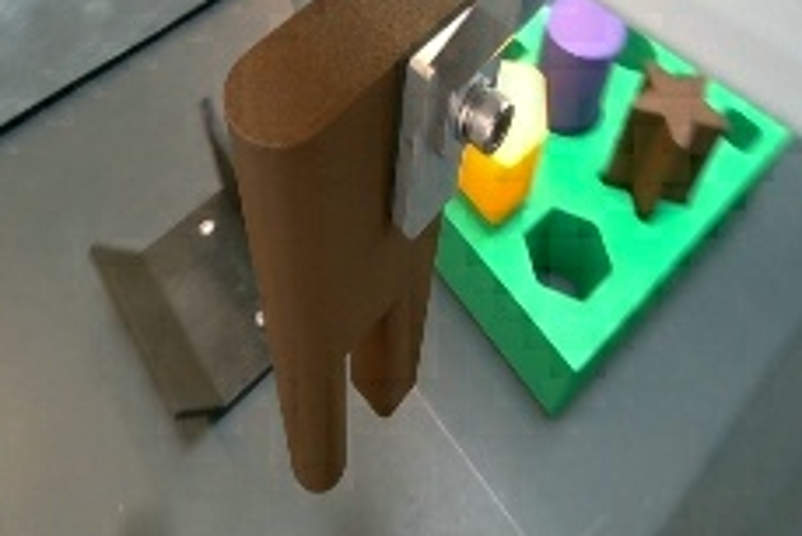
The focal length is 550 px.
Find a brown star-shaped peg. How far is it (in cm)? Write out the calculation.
Position in the image: (670, 134)
Edges: (625, 130), (704, 160)
Size in pixels = √((704 - 625)² + (160 - 130)²) = 85 px
Real size ≈ 4.8 cm
Distance from the camera = focal length · real size / size in pixels = 550 · 4.8 / 85 = 31.1 cm
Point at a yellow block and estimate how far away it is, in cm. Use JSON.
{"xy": [502, 180], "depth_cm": 31.3}
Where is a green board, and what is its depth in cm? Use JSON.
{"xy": [541, 320], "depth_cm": 31.6}
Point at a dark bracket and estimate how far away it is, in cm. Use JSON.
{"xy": [190, 303], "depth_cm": 38.2}
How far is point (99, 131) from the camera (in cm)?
47.0
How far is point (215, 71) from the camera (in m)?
0.497
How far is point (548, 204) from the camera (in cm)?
35.2
